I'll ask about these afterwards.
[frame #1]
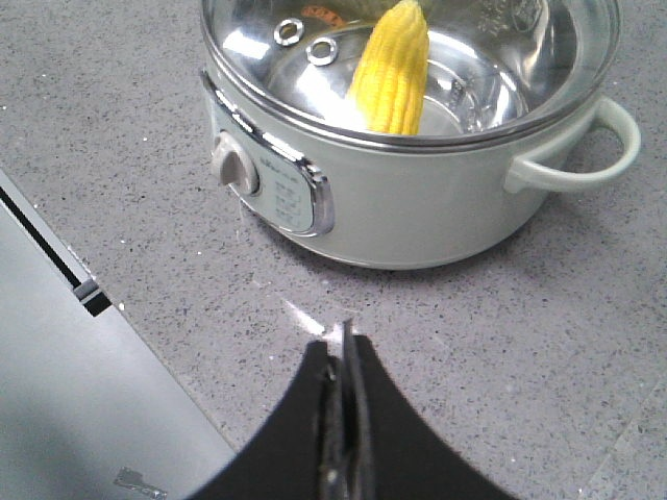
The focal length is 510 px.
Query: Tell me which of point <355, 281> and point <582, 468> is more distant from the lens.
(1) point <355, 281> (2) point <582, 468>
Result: (1) point <355, 281>
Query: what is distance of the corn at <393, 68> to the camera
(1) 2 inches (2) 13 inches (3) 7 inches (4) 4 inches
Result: (2) 13 inches
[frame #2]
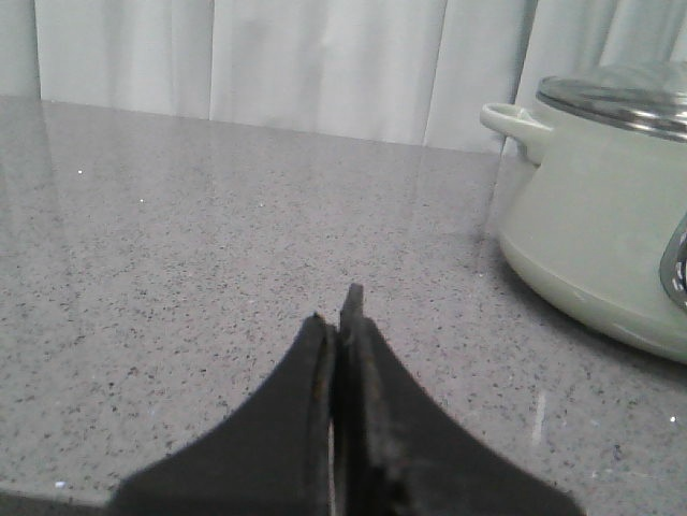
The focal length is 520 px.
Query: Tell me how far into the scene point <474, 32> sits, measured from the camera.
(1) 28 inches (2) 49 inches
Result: (1) 28 inches
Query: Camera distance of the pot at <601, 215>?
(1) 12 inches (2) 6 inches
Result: (1) 12 inches
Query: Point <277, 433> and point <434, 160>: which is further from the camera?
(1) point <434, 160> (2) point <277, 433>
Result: (1) point <434, 160>
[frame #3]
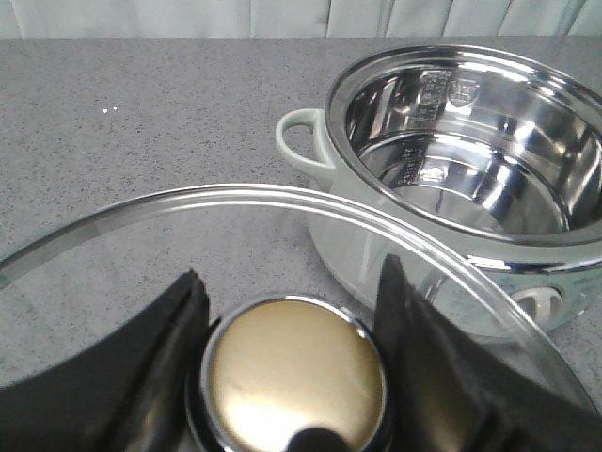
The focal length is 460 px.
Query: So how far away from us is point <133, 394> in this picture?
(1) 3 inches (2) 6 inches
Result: (1) 3 inches
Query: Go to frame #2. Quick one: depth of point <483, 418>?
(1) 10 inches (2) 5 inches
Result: (1) 10 inches
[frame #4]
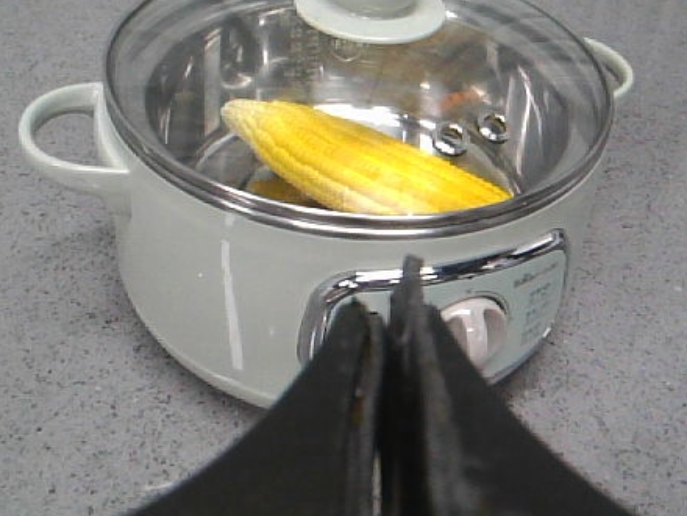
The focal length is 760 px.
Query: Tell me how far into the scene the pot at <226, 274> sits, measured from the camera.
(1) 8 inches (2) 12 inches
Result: (2) 12 inches
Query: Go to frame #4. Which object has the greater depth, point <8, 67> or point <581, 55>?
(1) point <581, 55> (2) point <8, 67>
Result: (2) point <8, 67>
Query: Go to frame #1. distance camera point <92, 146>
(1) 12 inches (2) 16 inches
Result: (2) 16 inches
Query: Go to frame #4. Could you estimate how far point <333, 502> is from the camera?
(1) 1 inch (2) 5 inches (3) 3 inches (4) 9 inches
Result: (3) 3 inches
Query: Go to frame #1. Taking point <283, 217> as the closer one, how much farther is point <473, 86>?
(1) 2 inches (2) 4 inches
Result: (2) 4 inches
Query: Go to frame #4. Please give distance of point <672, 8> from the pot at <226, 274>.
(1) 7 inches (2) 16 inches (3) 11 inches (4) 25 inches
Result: (4) 25 inches
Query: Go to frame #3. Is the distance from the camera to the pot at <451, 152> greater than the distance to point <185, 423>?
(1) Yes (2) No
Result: (1) Yes
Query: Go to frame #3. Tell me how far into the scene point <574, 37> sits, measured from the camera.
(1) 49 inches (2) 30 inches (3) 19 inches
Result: (2) 30 inches
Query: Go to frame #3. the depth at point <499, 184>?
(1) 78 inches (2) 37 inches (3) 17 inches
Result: (3) 17 inches
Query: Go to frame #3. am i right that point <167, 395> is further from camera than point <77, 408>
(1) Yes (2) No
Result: (1) Yes
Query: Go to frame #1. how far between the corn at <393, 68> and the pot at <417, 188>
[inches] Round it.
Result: 4 inches
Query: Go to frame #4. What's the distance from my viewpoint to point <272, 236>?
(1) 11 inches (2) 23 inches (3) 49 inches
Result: (1) 11 inches
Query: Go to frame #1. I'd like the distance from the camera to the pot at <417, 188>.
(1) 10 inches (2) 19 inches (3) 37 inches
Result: (1) 10 inches
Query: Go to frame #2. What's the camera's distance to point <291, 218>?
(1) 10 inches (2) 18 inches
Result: (2) 18 inches
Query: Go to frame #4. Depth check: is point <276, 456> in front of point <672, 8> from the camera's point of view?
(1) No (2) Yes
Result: (2) Yes
